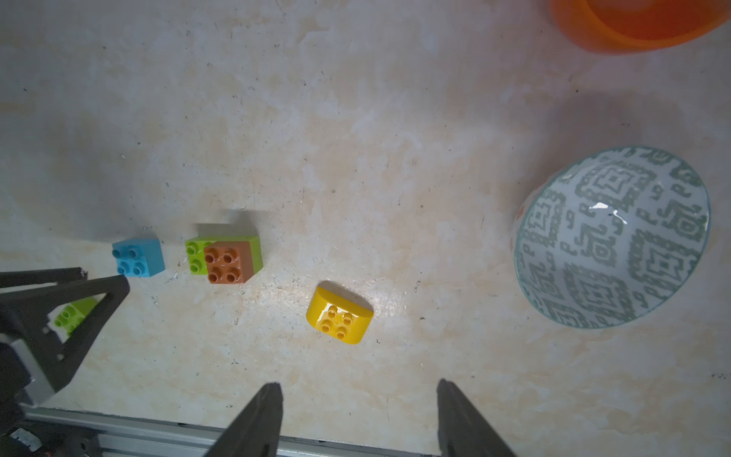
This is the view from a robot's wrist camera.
The orange bowl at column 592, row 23: does the gripper go up or down in its camera picture to point straight at it?
A) down
B) up
B
How far does the hand need to go straight ahead to be even with the blue brick?
A) 147 mm
B) 105 mm
A
If you want to line up with the blue brick, is it a left or a right move?
A) left
B) right
A
How far ahead, along the approach direction, is the orange bowl from the gripper fingers?
A) 171 mm
B) 77 mm
C) 255 mm
D) 114 mm
D
Left of the end effector or right of it, where's the orange bowl?
A) left
B) right
B
